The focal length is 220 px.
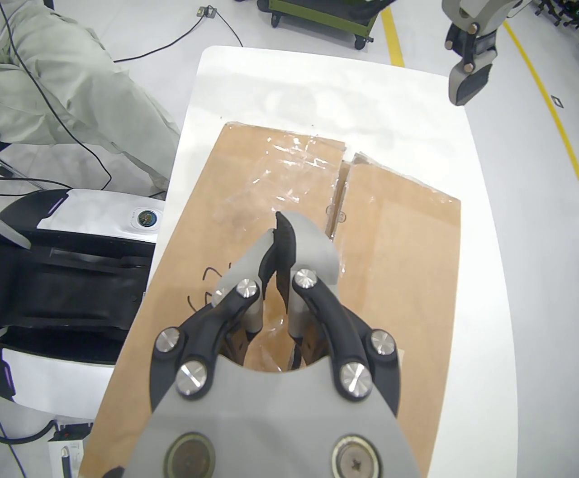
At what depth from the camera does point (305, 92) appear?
1.424 feet

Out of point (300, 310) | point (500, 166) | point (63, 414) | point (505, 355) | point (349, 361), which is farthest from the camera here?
point (500, 166)

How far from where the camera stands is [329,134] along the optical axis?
0.410 metres

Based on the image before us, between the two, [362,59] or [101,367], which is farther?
[362,59]

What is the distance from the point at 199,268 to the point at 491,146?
1.807 metres

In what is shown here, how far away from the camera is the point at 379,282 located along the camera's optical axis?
0.171 m

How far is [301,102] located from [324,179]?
0.322m

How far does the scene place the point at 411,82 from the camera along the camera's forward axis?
454 mm

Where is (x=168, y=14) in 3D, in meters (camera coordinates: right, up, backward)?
(-0.688, 1.378, -1.273)

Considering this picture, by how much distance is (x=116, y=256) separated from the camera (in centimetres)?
65.0

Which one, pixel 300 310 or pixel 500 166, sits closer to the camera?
pixel 300 310

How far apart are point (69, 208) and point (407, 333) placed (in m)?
0.804

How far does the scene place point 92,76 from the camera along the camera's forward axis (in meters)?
0.415

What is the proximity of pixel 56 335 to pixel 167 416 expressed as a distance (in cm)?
74.8

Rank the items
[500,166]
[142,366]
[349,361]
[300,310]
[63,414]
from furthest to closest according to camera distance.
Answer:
1. [500,166]
2. [63,414]
3. [142,366]
4. [300,310]
5. [349,361]

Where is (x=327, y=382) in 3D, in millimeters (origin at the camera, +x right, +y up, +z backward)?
(13, -41, -57)

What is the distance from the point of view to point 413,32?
1.426 meters

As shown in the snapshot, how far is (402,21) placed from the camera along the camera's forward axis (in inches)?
57.03

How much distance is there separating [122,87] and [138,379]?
22.60 inches

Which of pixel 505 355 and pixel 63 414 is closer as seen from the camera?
pixel 505 355

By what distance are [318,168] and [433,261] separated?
12.9 cm

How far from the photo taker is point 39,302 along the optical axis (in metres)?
0.481

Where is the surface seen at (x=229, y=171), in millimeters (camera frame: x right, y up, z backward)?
(-44, 54, -194)
